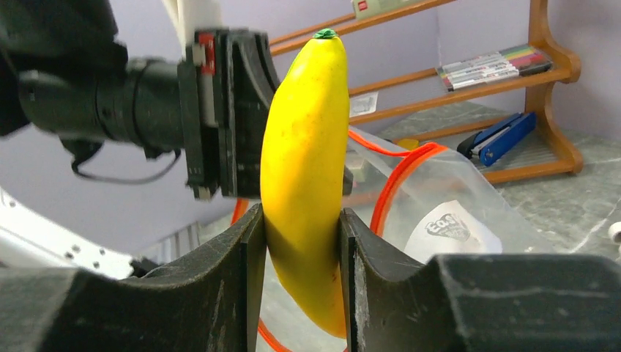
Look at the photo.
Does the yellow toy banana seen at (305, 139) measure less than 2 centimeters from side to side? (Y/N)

N

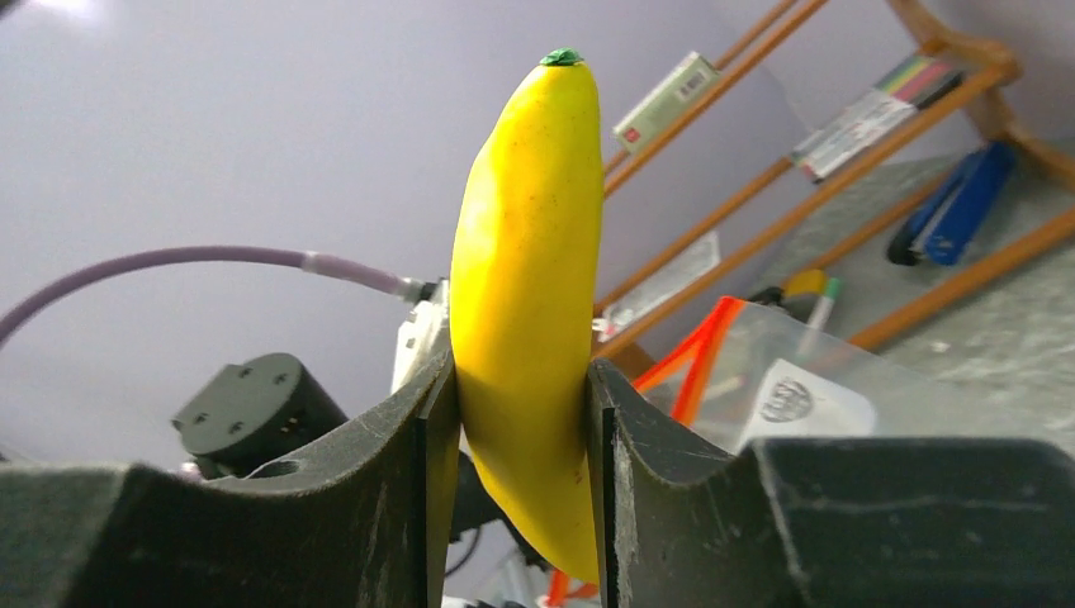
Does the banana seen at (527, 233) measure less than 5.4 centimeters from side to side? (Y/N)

Y

